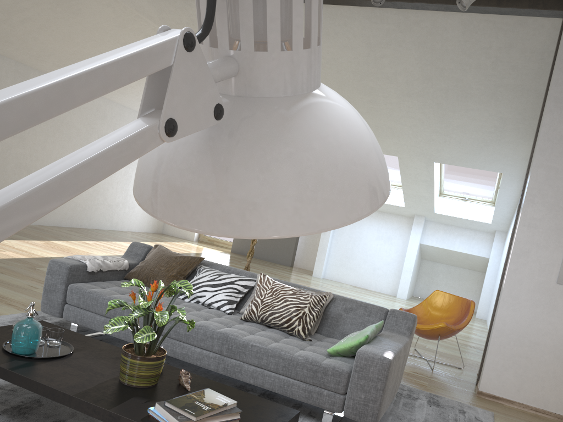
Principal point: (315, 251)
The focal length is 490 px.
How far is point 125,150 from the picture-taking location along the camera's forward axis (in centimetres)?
19

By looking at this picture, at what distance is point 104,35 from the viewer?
309 inches

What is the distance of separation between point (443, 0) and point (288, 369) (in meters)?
3.85

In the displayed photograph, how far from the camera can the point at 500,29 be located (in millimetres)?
5020

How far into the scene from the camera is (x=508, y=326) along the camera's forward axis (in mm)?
4163

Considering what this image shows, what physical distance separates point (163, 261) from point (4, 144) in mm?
6386

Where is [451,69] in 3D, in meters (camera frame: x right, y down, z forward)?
(1.61, -2.15, 5.76)

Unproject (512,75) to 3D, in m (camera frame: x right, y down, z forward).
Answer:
(2.24, -2.00, 5.53)

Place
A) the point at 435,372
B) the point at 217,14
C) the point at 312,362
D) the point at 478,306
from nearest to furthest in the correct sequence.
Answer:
the point at 217,14
the point at 312,362
the point at 435,372
the point at 478,306

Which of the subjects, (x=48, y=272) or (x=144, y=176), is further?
(x=48, y=272)

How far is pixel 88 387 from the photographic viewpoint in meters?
2.03

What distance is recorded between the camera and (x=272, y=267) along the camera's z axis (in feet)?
34.7

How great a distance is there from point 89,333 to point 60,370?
1.67 meters

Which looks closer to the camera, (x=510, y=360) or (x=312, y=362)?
(x=312, y=362)

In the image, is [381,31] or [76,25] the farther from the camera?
[76,25]

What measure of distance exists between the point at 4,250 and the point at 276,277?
437 centimetres

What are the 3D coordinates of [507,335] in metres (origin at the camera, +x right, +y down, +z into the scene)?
(1.64, 0.72, 4.17)

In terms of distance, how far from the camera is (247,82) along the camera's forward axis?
249 mm

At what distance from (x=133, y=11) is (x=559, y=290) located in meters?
6.79

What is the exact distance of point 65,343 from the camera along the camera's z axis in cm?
246

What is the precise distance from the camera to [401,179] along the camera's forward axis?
8.63 meters

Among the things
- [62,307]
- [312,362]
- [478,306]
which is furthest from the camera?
[478,306]

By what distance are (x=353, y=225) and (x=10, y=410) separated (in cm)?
845
